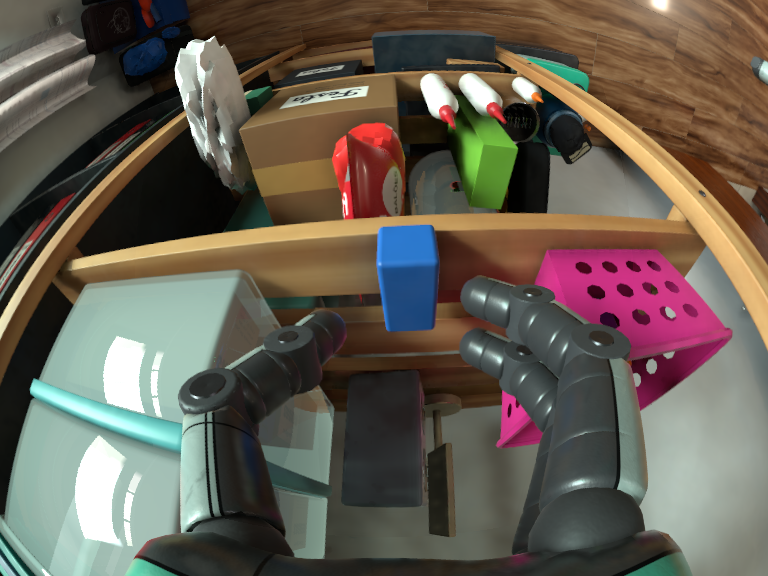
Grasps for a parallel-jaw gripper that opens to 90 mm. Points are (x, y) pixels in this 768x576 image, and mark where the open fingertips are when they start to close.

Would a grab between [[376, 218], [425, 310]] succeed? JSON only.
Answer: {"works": true}

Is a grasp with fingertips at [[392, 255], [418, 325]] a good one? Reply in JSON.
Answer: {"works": false, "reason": "finger_hits_object"}

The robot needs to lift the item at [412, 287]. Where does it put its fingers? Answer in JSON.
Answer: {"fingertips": [[364, 272], [453, 268]]}

